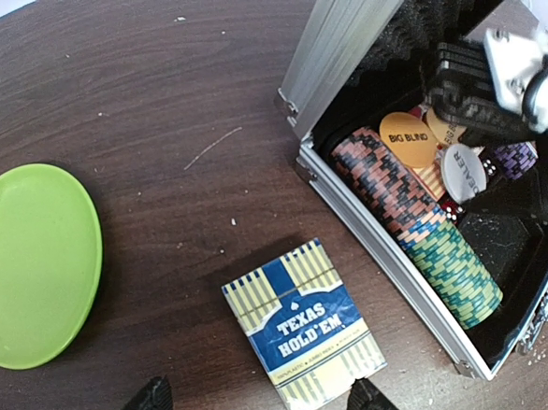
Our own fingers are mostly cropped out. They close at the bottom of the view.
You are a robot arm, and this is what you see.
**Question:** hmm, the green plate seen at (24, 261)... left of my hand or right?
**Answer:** left

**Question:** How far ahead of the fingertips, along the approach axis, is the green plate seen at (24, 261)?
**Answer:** approx. 0.100 m

